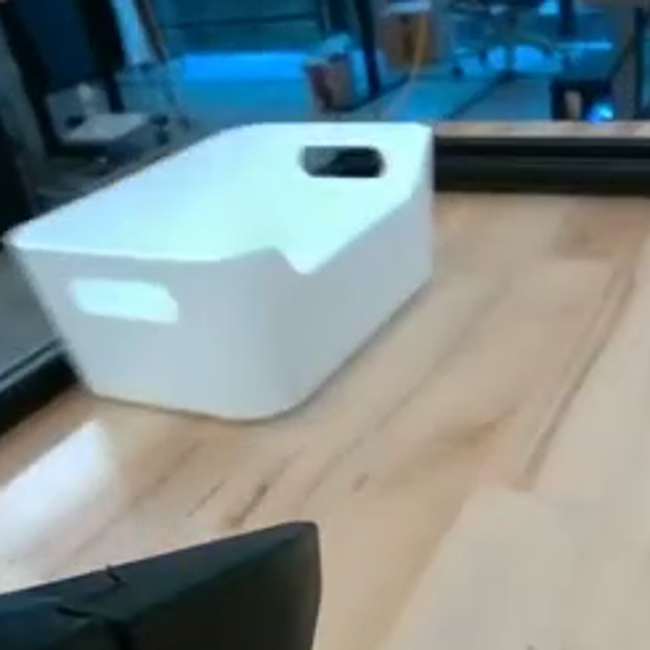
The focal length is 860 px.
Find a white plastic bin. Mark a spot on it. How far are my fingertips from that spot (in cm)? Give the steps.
Where the fingertips would meet: at (521, 560), depth ≈ 11.0 cm
White plastic bin: at (234, 261), depth ≈ 33.8 cm
Ahead = object depth - fingertip depth = 33.8 - 11.0 = 22.8 cm
Right of the fingertips ≈ -9.1 cm
Down from the fingertips ≈ -7.7 cm
Distance = √(ahead² + right² + down²) = √(22.8² + (-9.1)² + (-7.7)²) = 25.7 cm
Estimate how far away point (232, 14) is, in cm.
443.5
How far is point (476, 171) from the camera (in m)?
0.620
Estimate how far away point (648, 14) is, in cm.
171.8
